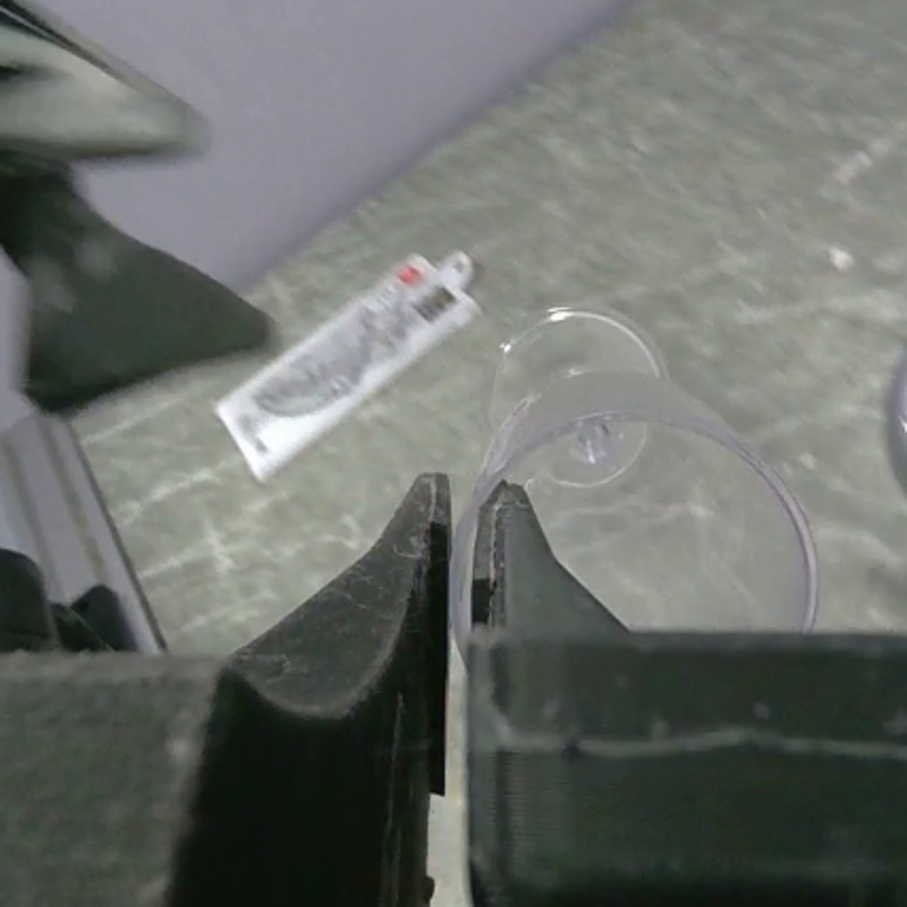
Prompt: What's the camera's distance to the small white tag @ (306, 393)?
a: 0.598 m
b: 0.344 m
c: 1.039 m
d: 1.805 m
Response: a: 0.598 m

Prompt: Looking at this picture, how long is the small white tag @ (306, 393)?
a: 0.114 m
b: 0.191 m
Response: b: 0.191 m

